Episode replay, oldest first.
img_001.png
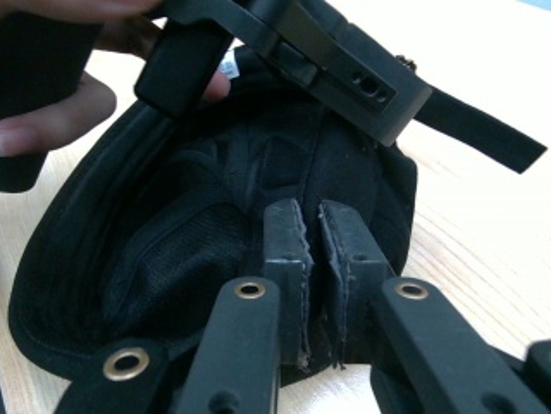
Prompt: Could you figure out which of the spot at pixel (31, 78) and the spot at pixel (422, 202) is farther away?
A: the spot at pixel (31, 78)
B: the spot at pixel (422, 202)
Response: B

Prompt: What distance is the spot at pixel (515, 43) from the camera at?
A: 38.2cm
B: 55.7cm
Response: A

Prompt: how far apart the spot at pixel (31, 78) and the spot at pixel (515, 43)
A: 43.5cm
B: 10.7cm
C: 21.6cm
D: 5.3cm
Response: A

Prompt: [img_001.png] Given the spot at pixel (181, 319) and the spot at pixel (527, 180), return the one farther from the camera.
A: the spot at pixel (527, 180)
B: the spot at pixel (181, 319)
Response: A

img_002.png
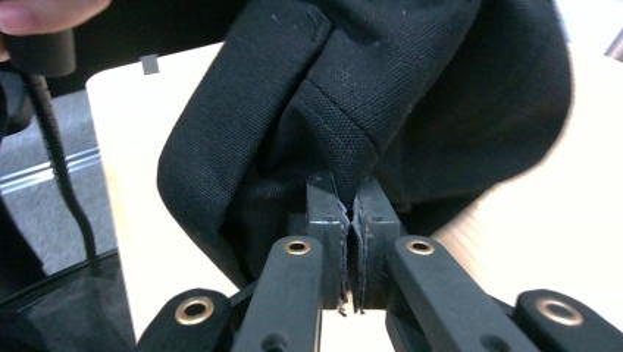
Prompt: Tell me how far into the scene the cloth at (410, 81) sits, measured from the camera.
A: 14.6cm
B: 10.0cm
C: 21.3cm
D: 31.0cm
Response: B

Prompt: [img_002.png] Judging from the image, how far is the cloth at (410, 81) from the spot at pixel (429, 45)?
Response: 1.2cm

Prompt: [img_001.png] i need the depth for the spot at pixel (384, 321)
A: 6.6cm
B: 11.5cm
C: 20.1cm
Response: A

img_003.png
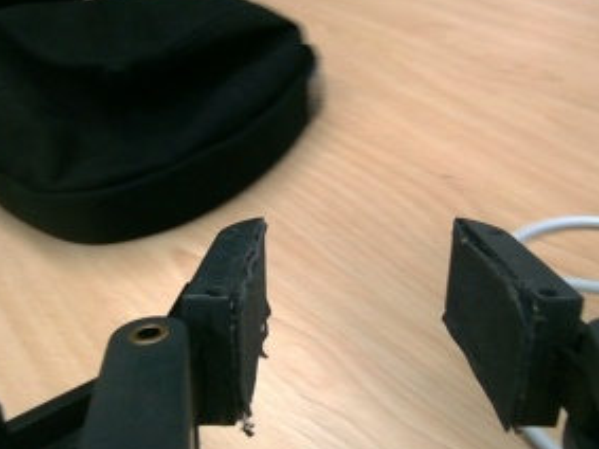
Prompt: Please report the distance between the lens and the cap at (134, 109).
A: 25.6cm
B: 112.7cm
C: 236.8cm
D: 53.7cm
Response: A

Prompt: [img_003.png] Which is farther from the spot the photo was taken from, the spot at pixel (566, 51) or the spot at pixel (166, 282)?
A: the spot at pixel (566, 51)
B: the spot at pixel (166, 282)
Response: A

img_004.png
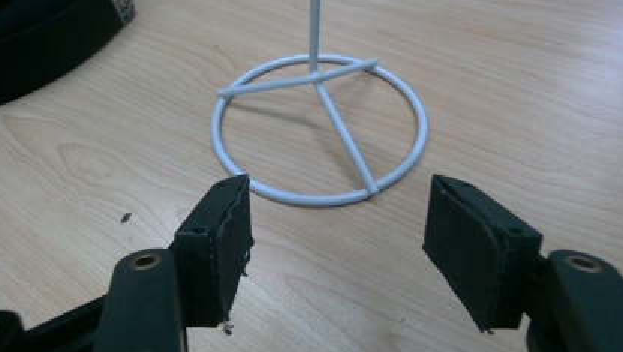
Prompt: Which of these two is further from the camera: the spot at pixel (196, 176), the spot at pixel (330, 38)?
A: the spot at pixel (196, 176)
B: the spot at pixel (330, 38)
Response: B

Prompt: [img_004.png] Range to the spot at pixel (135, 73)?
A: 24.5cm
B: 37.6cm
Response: A

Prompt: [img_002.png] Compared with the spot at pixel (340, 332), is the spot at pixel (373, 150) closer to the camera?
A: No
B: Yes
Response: B

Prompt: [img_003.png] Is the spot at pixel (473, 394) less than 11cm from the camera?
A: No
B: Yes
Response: A

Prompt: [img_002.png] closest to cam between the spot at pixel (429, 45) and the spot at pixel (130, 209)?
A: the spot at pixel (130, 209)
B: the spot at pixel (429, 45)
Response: B

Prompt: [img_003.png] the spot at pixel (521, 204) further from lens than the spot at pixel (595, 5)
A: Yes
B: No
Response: B

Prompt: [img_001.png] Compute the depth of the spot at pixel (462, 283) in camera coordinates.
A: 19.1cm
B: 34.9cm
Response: A

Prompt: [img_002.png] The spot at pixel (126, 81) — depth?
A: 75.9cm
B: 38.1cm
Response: B

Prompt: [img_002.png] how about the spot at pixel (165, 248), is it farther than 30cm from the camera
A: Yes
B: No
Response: B

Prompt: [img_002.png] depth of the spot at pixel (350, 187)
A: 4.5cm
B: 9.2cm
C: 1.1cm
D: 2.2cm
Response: B

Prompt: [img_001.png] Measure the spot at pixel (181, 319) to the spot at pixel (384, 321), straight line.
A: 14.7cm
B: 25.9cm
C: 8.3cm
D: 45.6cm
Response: C

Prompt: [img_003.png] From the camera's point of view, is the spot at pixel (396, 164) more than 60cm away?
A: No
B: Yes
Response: A

